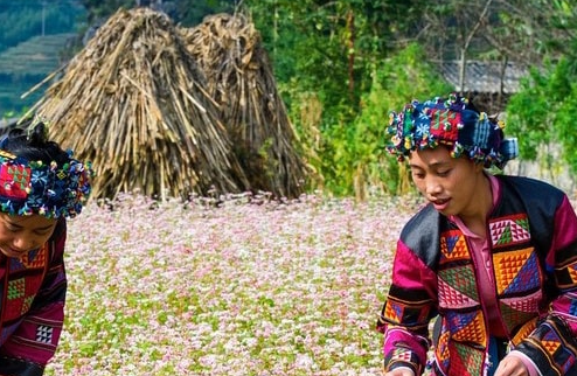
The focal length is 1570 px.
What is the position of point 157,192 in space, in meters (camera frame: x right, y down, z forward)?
(-1.35, 0.04, 16.10)

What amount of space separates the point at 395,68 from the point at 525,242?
57.7ft

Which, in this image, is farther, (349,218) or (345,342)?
(349,218)

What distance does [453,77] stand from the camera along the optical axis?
30.8 m

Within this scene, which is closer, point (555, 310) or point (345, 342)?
point (555, 310)

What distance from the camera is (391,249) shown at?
11.4m

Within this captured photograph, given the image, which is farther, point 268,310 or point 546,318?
point 268,310

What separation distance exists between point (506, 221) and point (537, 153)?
16582mm

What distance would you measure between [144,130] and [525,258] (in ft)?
36.9

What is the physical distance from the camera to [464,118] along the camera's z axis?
4.76 meters

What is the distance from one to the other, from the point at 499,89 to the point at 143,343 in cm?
2163

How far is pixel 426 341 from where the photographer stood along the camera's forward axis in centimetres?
515

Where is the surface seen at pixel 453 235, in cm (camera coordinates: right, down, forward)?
(52, 15, 501)

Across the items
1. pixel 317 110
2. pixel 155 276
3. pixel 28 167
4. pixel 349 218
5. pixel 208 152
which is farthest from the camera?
pixel 317 110

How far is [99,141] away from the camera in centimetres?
1618

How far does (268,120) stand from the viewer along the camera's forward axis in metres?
18.1

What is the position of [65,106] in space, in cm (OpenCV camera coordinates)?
(-235, -86, 1657)

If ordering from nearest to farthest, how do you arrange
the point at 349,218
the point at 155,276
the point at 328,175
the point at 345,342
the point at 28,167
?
1. the point at 28,167
2. the point at 345,342
3. the point at 155,276
4. the point at 349,218
5. the point at 328,175

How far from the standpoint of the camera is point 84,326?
9133 millimetres

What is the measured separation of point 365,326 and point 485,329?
3983 mm

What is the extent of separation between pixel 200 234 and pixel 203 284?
84.3 inches

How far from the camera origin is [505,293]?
5015mm

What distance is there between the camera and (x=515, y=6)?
1296 inches
